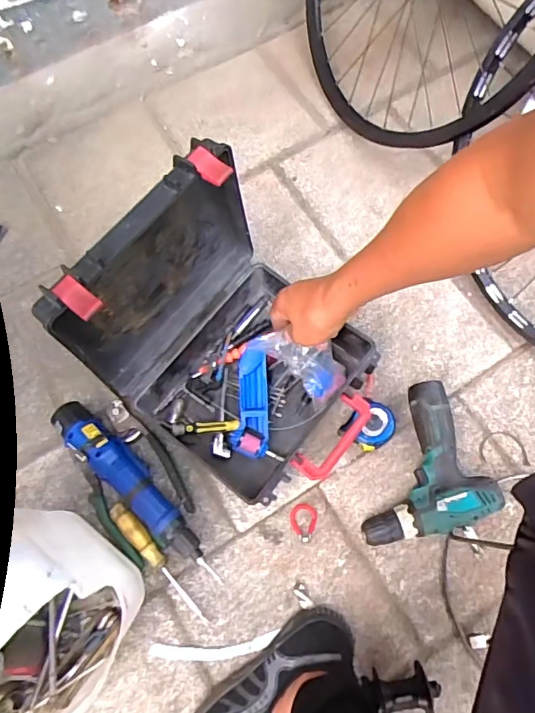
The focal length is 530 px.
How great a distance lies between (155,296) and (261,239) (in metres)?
0.270

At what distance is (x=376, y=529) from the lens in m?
0.691

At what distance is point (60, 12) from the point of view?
0.868m

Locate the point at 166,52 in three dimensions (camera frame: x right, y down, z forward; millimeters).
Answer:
(-185, -555, 960)

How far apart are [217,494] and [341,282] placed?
36.2 centimetres

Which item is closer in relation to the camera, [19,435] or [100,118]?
[19,435]

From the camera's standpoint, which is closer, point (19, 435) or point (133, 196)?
point (19, 435)

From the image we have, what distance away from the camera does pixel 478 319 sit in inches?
32.63

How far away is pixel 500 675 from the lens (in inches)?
11.89

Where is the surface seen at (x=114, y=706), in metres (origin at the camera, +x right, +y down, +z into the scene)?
(-0.189, 0.432, 0.649)

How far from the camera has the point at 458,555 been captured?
2.340ft

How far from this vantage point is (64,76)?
3.047ft

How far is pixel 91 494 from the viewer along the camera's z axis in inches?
28.59

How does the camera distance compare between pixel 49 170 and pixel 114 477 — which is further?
pixel 49 170

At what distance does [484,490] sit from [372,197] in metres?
0.507

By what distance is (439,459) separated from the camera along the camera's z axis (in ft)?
2.321

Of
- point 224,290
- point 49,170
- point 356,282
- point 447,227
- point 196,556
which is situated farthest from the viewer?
point 49,170

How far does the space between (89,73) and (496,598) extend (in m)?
1.064

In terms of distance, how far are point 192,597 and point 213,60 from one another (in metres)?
0.919

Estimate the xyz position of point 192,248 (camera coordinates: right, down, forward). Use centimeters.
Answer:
(-9.7, -14.0, 67.8)

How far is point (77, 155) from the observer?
35.96 inches

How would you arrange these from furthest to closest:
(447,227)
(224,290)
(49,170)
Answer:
1. (49,170)
2. (224,290)
3. (447,227)

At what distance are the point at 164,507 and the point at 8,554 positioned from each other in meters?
0.268
